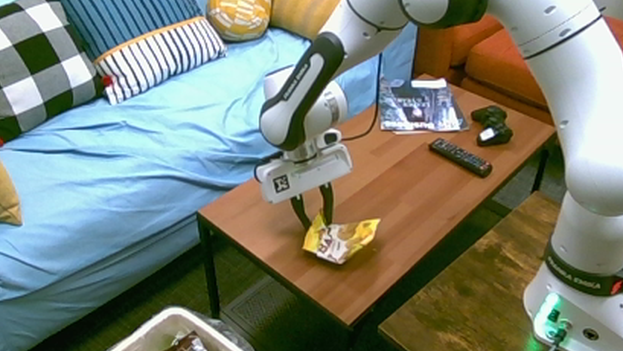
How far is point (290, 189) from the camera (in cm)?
122.2
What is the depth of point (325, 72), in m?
0.972
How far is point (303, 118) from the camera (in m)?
1.033
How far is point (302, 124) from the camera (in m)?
1.042
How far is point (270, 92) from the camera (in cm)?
116.7
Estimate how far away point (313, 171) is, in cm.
123.8
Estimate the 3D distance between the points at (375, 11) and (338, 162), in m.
0.423
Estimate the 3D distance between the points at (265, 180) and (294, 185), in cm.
6.4
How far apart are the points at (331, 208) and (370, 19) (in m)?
0.481
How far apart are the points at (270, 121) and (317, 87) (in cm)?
12.1
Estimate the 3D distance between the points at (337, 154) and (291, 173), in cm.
10.7
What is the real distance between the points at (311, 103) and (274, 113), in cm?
7.9
